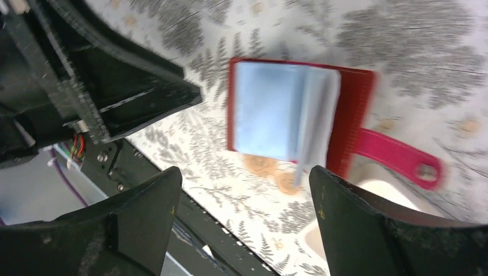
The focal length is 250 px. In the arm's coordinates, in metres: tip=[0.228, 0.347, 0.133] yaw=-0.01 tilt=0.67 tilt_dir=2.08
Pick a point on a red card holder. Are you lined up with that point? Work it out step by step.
Red card holder: at (356, 140)
Where the gripper would land, going straight down: (286, 128)
Gap right in the image ≈ 0.065 m
Gap up in the image ≈ -0.009 m
Image right, in the arm's axes = (cos(yaw), sin(yaw)) = (cos(-0.01), sin(-0.01)) = (1.000, -0.010)
Image up, in the arm's axes = (-sin(yaw), cos(yaw)) = (0.010, 1.000)
Move = gap right · image right + gap up · image up = 0.065 · (1.000, -0.010) + (-0.009) · (0.010, 1.000) = (0.065, -0.010) m
Goal = tip + move = (0.228, 0.347) + (0.065, -0.010) = (0.293, 0.337) m
Length of the move = √(0.065² + (-0.010)²) = 0.066 m
Lined up (within 0.02 m)? 0.066 ≥ 0.02, so no
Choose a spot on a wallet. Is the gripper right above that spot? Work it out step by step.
Wallet: at (297, 106)
Where the gripper would land, going straight down: (286, 128)
Gap right in the image ≈ 0.009 m
Gap up in the image ≈ 0.022 m
Image right, in the arm's axes = (cos(yaw), sin(yaw)) = (cos(-0.01), sin(-0.01)) = (1.000, -0.010)
Image up, in the arm's axes = (-sin(yaw), cos(yaw)) = (0.010, 1.000)
Move = gap right · image right + gap up · image up = 0.009 · (1.000, -0.010) + 0.022 · (0.010, 1.000) = (0.009, 0.022) m
Goal = tip + move = (0.228, 0.347) + (0.009, 0.022) = (0.237, 0.369) m
Length of the move = √(0.009² + 0.022²) = 0.024 m
Lined up (within 0.02 m)? 0.024 ≥ 0.02, so no
